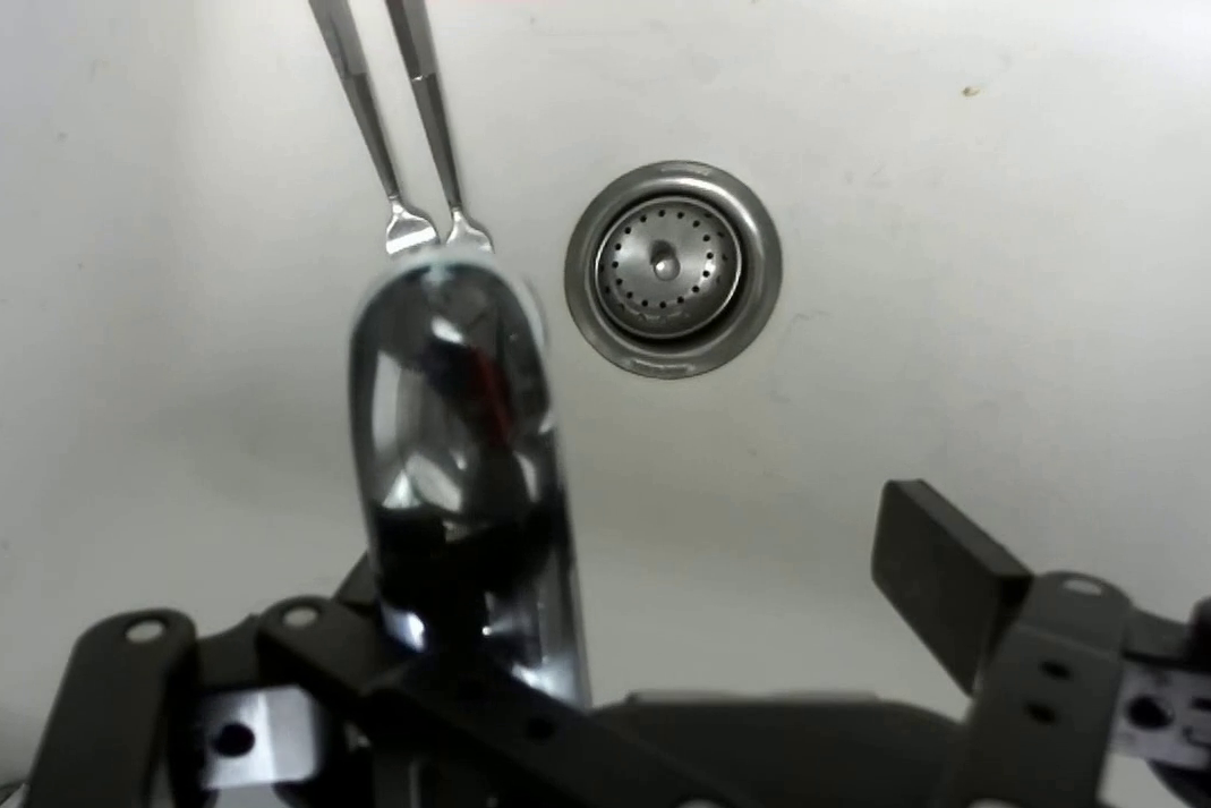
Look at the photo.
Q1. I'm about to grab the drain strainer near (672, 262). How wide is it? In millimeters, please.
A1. 112 millimeters

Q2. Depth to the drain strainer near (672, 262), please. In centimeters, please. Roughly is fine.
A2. 45 centimeters

